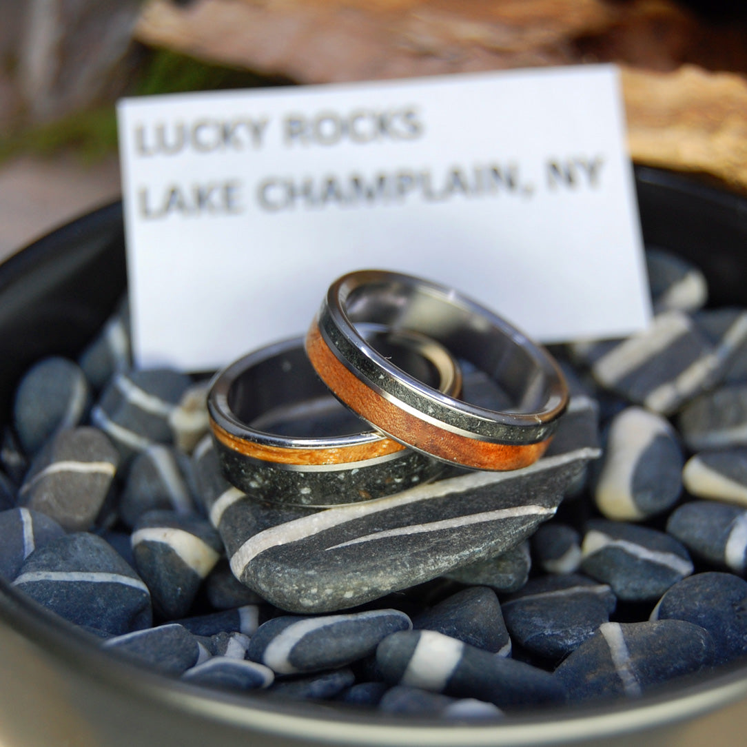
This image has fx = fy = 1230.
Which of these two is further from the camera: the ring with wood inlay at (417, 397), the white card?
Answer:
The white card sits farther back.
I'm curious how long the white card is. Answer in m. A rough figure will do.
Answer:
0.05 m end to end.
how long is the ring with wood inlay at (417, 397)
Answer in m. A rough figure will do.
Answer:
That's around 0.02 m.
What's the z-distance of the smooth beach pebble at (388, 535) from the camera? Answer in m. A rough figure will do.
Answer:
It's roughly 0.09 m from the lens.
